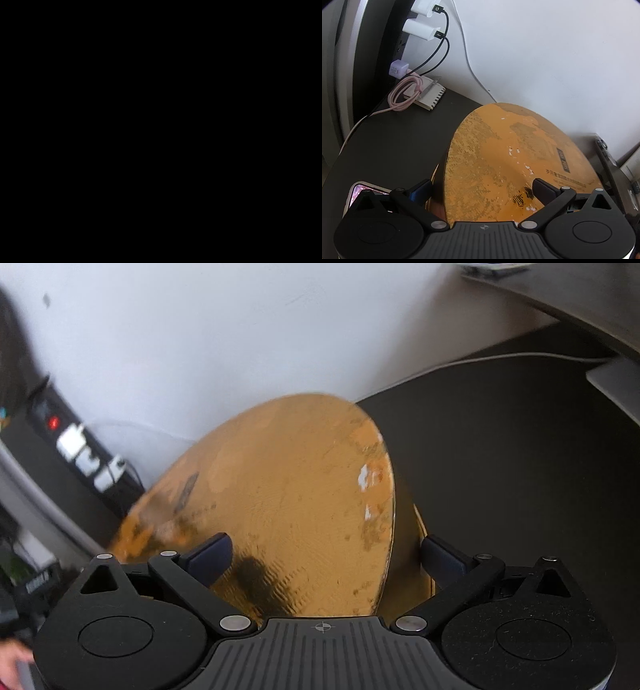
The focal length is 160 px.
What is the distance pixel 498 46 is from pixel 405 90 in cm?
24.7

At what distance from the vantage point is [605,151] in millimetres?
448

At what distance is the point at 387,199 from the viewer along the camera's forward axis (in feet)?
0.257

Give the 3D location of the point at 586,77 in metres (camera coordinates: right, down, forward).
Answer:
(0.321, -0.166, 0.370)

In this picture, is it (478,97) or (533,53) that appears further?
(478,97)

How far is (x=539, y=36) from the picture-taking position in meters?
0.320

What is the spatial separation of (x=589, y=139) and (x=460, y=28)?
0.618 meters

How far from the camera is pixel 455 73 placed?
1.308 feet

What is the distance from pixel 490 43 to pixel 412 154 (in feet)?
1.017

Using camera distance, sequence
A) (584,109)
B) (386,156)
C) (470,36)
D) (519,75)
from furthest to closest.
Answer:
(584,109) → (519,75) → (470,36) → (386,156)

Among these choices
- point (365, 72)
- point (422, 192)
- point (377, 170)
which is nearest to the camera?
point (422, 192)

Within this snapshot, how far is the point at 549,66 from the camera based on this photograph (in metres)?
0.368

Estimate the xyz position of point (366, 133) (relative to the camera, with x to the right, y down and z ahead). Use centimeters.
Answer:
(-19.3, 0.3, 20.7)

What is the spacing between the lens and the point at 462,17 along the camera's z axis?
0.987ft

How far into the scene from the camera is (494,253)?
0.039 meters

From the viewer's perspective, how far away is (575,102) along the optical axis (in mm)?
429

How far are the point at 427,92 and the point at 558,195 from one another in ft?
1.105

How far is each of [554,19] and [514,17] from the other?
4.12 inches

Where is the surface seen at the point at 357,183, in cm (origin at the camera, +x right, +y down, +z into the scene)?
(-16.1, 6.6, 14.3)

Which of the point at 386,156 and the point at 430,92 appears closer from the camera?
the point at 386,156

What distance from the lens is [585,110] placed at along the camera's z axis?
44.6 centimetres

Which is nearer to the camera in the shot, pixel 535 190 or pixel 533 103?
pixel 535 190

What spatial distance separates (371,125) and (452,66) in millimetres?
257
